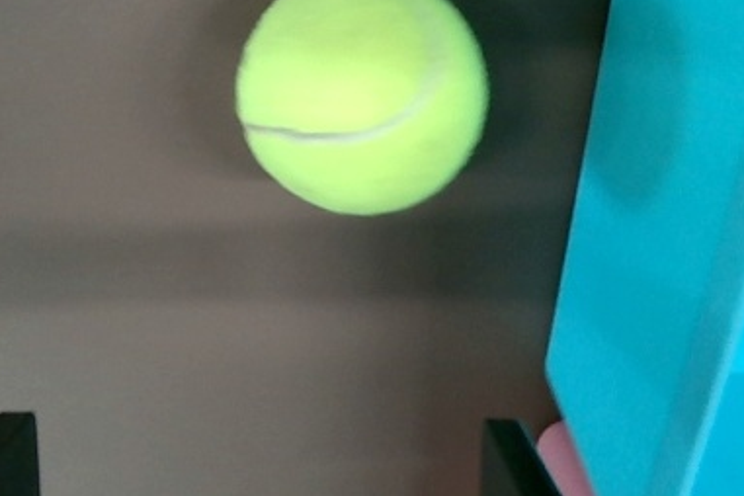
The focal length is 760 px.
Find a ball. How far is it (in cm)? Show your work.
Position in the image: (364, 92)
Edge pixels: (251, 35), (475, 147)
Size in the image = √((475 - 251)² + (147 - 35)²) = 250 px
Real size ≈ 6.5 cm
Depth = focal length · real size / size in the image = 760 · 6.5 / 250 = 19.8 cm
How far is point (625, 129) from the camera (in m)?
0.225
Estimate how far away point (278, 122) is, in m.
0.187
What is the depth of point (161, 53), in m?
0.237
